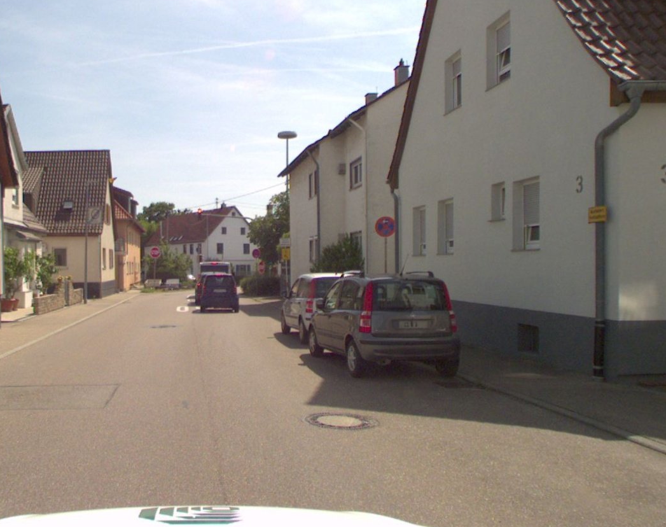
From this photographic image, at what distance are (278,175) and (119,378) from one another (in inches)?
1018

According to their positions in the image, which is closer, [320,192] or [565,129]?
[565,129]

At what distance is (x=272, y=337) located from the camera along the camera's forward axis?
1449cm

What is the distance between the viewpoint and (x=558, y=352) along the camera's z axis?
10.3 meters

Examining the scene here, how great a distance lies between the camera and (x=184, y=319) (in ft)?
63.8

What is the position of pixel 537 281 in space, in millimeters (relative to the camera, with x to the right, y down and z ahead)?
(3049, 292, 10884)

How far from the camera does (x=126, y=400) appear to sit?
6958 mm

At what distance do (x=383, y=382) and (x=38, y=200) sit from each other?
108 feet

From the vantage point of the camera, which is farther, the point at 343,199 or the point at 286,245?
the point at 286,245

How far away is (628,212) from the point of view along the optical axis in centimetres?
913

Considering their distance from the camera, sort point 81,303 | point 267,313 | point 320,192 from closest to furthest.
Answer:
point 267,313 → point 320,192 → point 81,303

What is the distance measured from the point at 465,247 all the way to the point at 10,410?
31.1ft

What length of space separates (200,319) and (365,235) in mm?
7221

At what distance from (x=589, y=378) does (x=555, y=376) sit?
0.40 m

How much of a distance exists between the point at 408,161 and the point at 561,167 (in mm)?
6400

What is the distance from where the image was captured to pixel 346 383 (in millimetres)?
8736

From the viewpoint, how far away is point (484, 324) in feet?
41.3

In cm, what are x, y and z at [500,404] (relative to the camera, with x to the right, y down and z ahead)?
(181, 161, 779)

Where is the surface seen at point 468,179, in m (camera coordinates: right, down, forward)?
(2.46, -1.61, 13.21)

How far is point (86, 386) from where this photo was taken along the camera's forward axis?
25.9 ft

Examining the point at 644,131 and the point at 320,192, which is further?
the point at 320,192

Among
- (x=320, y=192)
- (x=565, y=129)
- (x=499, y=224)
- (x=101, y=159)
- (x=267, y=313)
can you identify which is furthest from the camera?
(x=101, y=159)

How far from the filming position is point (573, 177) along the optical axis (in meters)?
10.0
